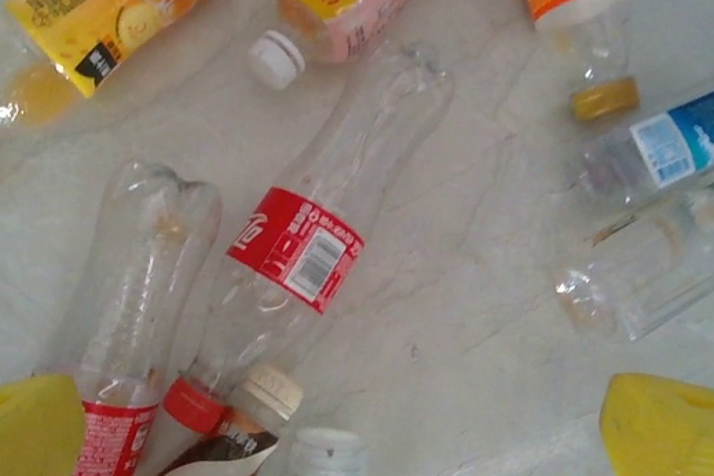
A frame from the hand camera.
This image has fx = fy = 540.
- Drawing a vertical line through the pink-labelled bottle at (x=157, y=224), how many of the blue-labelled bottle at (x=634, y=161) and the pink-labelled bottle at (x=157, y=224) lie strictly to its right in the picture: one or none?
- One
- Which direction, right or left, do you sweep the pink-labelled bottle at (x=157, y=224) to get it closer to the gripper, as the camera sees it?
- Right
- If the blue-labelled bottle at (x=634, y=161) should be pushed away from the orange-yellow bottle at (x=35, y=58), do the fingers go on its right or left side in the camera image?
- Left
- Sliding a ruler held flat across the picture from its top edge downward, which of the blue-labelled bottle at (x=634, y=161) or the orange-yellow bottle at (x=35, y=58) does the ruler reach first?
- The orange-yellow bottle
- Cutting the print down the middle and keeping only the left piece, would you still have most of the orange-yellow bottle at (x=35, y=58)?
- Yes
